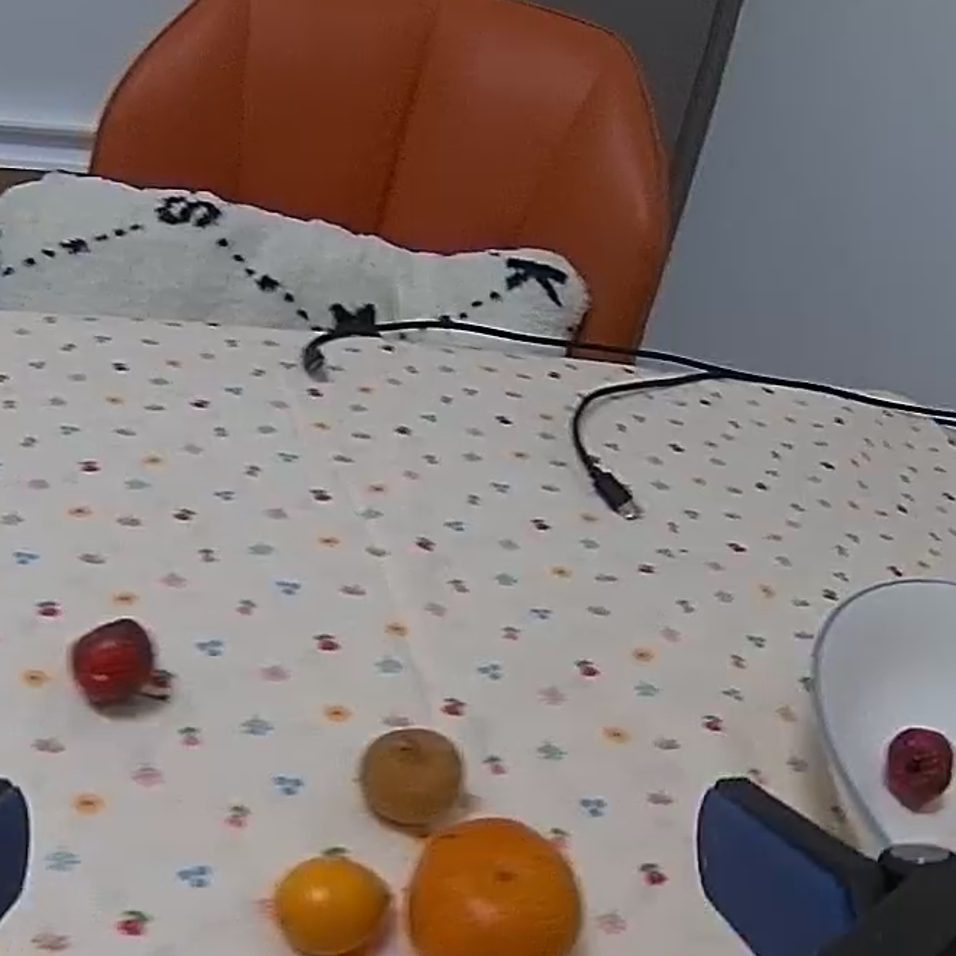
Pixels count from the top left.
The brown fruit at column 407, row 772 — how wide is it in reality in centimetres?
2.7 cm
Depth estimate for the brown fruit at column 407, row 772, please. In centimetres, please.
27.7 cm
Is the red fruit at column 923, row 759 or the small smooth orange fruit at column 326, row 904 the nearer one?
The small smooth orange fruit
